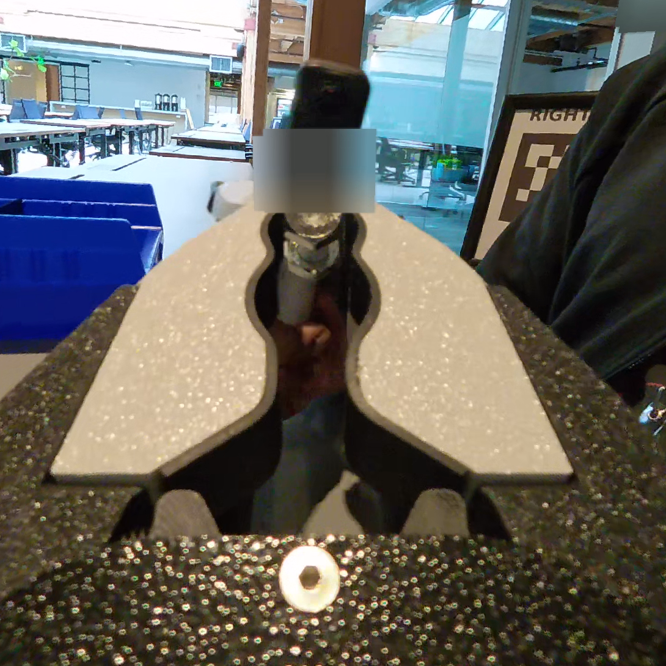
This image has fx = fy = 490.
<question>Tell me the distance between the camera and the spot at (602, 487). Use mm.</question>
<answer>As far as I can tell, the spot at (602, 487) is 69 mm from the camera.</answer>
<question>I'd like to know the distance between the spot at (284, 385) and the spot at (630, 309). Use mm.</question>
<answer>A string stretched from the spot at (284, 385) to the spot at (630, 309) would measure 196 mm.</answer>
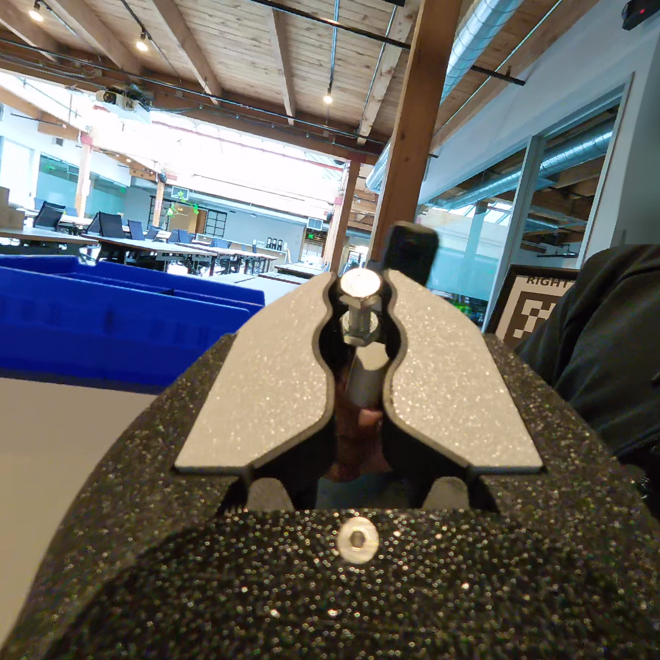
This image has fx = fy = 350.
<question>Tell me the distance between the camera and the spot at (648, 322). Use mm.</question>
<answer>As far as I can tell, the spot at (648, 322) is 251 mm from the camera.</answer>
<question>I'd like to know the distance between the spot at (443, 107) and the spot at (429, 337). Use mm.</question>
<answer>A string stretched from the spot at (443, 107) to the spot at (429, 337) would measure 5201 mm.</answer>
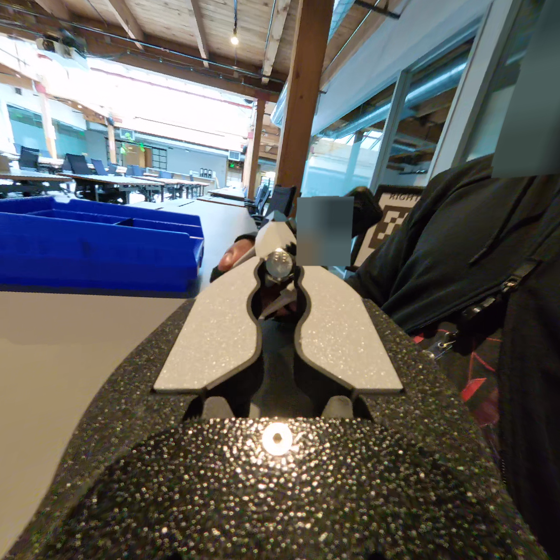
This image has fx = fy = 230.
<question>Tell me the distance between the camera and the spot at (437, 346). Use mm.</question>
<answer>As far as I can tell, the spot at (437, 346) is 233 mm from the camera.</answer>
<question>I'd like to know the distance between the spot at (437, 346) and the spot at (30, 513). Use mm.</question>
<answer>A string stretched from the spot at (437, 346) to the spot at (30, 513) would measure 314 mm.</answer>
